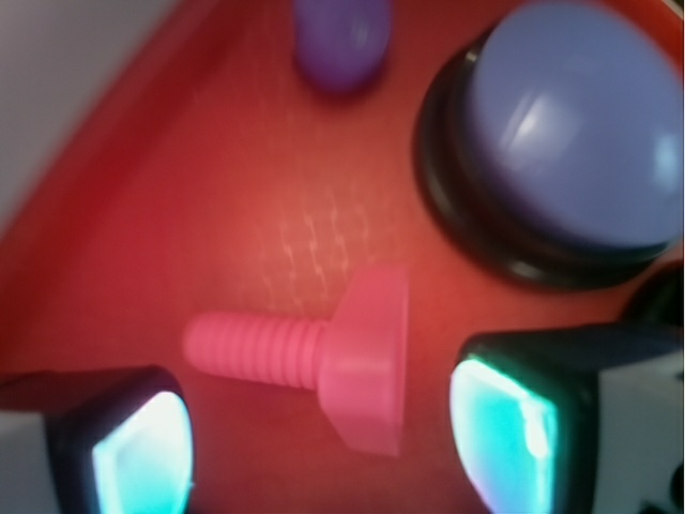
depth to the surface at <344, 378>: 62 mm
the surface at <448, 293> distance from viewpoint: 108 mm
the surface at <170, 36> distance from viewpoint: 124 mm
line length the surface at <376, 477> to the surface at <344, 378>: 60 mm
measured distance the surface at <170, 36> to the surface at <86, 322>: 106 mm
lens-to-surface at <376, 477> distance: 102 mm
